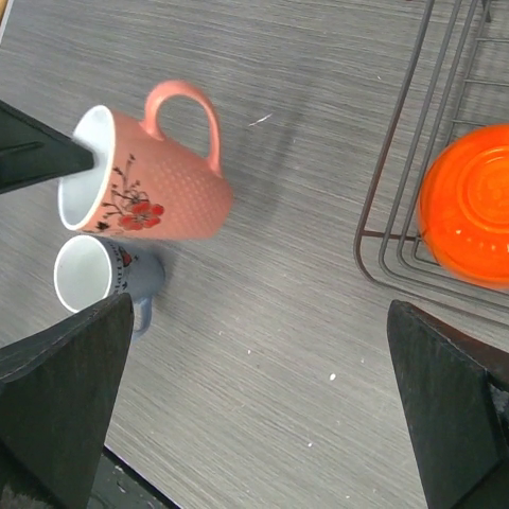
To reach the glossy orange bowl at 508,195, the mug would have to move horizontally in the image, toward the right.
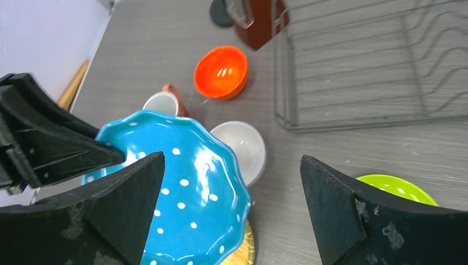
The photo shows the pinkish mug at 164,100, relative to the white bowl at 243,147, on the left.
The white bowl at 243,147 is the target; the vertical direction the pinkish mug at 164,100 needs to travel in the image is down.
